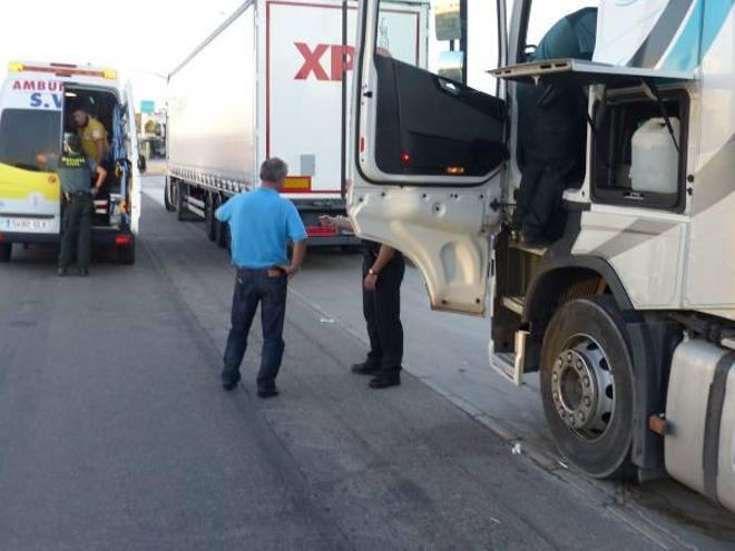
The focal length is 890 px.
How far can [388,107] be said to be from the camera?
528 cm

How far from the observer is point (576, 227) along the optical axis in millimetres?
4661

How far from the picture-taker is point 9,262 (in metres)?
13.5

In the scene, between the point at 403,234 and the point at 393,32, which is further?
the point at 393,32

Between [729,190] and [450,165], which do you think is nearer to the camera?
[729,190]

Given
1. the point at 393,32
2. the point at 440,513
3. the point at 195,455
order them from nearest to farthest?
1. the point at 440,513
2. the point at 195,455
3. the point at 393,32

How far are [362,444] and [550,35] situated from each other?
263cm

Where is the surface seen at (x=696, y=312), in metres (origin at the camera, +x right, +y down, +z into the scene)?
(1.50, 0.17, 4.01)

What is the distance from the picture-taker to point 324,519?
430cm

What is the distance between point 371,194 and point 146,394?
7.73 feet

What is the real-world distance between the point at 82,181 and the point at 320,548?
30.6 ft

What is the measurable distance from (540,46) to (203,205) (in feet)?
48.6

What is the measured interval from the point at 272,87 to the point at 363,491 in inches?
357

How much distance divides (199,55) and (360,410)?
13500mm

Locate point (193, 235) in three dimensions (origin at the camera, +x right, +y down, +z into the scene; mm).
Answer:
(-3689, -850, 19089)

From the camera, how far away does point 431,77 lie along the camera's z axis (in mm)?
5325

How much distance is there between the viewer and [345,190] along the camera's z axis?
5763 millimetres

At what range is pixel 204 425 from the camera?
5766 mm

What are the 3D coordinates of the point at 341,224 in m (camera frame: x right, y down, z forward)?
(-0.18, -0.36, 6.22)

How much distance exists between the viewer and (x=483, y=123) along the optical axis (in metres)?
5.38

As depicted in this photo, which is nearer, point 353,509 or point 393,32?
point 353,509

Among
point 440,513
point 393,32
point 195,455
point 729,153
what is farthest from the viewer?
point 393,32

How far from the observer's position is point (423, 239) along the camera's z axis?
18.4 ft
